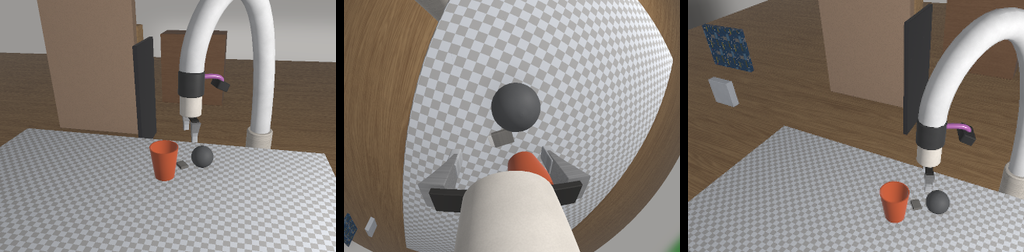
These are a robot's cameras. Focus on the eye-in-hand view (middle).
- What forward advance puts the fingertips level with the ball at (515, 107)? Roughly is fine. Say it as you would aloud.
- Thirty-one millimetres.
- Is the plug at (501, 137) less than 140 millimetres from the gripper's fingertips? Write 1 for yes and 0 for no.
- 1
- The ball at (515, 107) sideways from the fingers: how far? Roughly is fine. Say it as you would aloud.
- Right by seventeen millimetres.
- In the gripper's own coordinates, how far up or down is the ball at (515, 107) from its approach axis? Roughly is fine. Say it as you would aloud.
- Up by forty-two millimetres.
